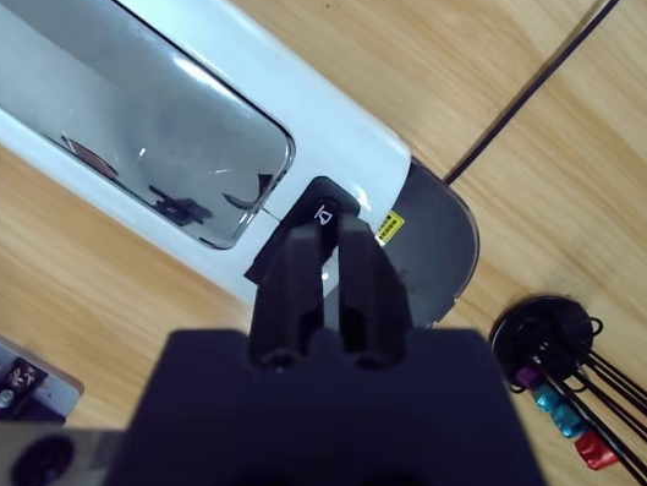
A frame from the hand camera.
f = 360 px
### the depth at the capsule stand at [553, 343]?
37.9cm.

### Camera distance of the machine at [169, 130]?
12.1cm.

### I'm trying to figure out if the spot at [141, 262] or the spot at [247, 160] is closer to the camera. Which?
The spot at [247, 160].

### Find the distance between the capsule stand at [553, 343] and the machine at [169, 130].
41.5cm.

### The spot at [92, 48] — depth?
11.5cm.

